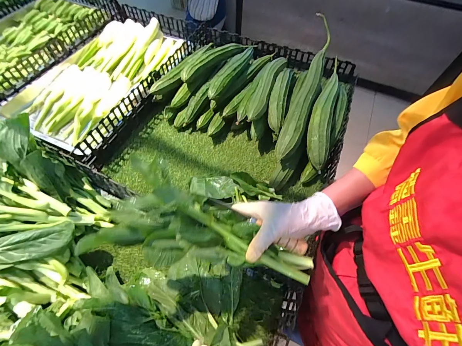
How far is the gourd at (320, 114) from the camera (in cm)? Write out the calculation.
Endpoints: (336, 58), (318, 170)
Physical span ≈ 32.3 cm
Apparent span = √((336 - 318)² + (170 - 58)²) = 113 px
Focal length ≈ 230 px
Depth = focal length · physical span / apparent span = 230 · 32.3 / 113 = 65.7 cm
